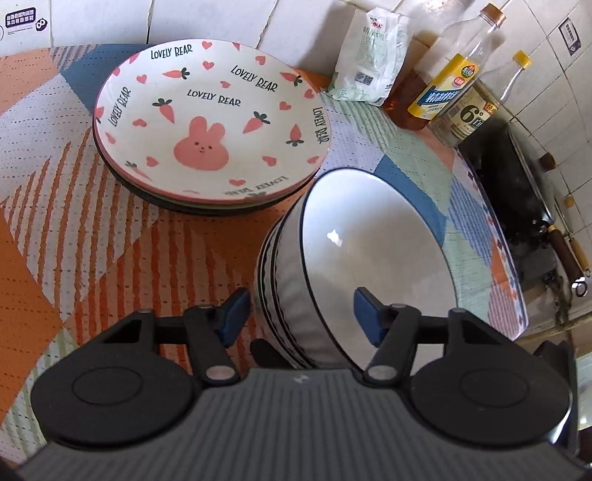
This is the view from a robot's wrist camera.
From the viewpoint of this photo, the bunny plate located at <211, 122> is 21.9 cm away.
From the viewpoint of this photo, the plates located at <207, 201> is 15.8 cm away.
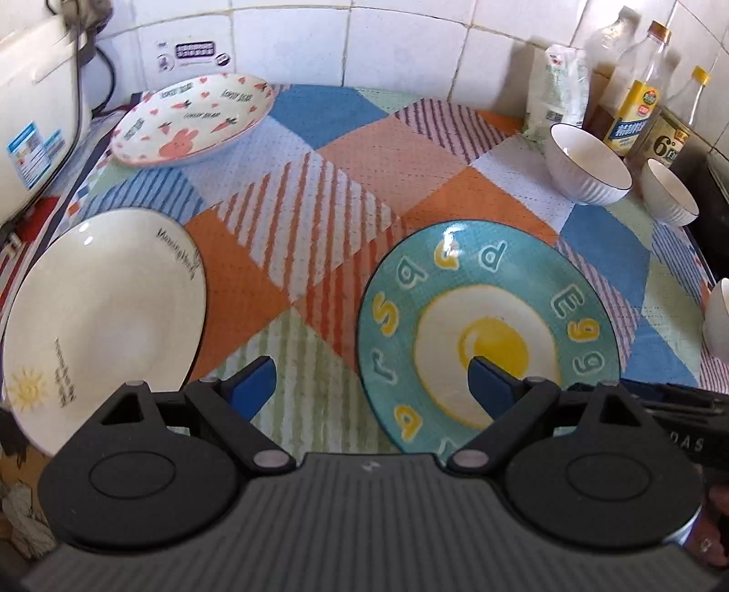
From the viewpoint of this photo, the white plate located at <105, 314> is 20.2 cm away.
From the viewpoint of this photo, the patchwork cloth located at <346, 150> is 33.5 cm away.
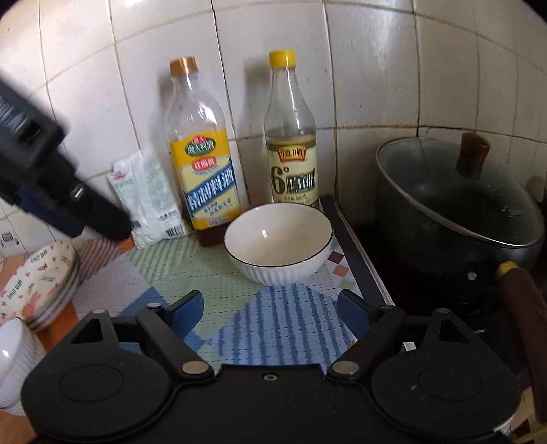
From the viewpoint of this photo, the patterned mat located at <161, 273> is 32.7 cm away.
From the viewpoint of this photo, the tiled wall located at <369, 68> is 30.6 cm away.
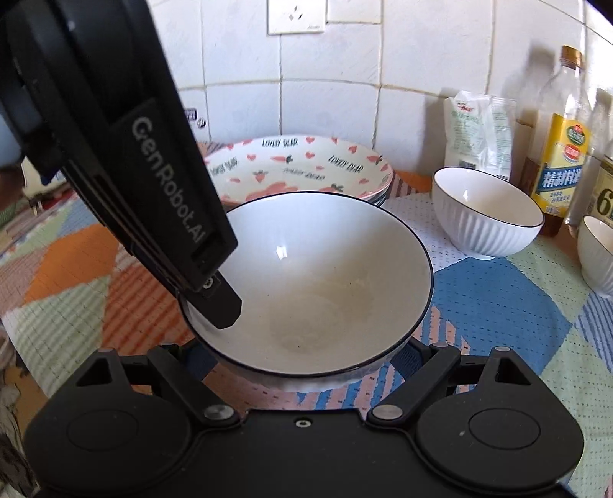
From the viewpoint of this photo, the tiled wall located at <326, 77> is 34.6 cm away.
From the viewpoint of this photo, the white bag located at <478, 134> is 27.5 cm away.
